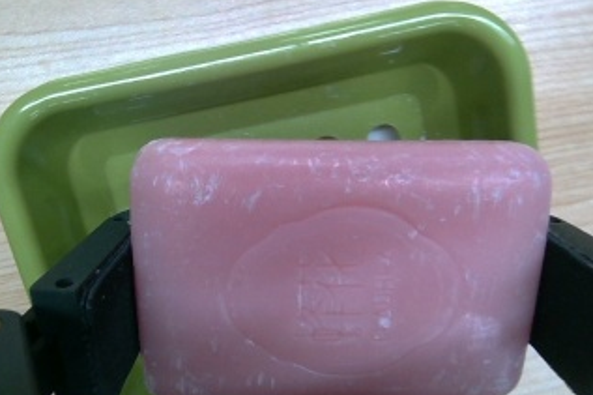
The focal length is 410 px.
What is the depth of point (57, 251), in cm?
10.4
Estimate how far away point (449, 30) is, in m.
0.092
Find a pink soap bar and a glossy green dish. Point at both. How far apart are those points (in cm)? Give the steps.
Pink soap bar: at (339, 255), depth ≈ 6.8 cm
Glossy green dish: at (416, 68), depth ≈ 11.3 cm
Gap in the image plane ≈ 5.6 cm
Depth gap = 11.3 - 6.8 = 4.5 cm
Total distance = √(gap in the image plane² + depth gap²) = √(5.6² + 4.5²) = 7.2 cm
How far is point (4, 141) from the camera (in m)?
0.091
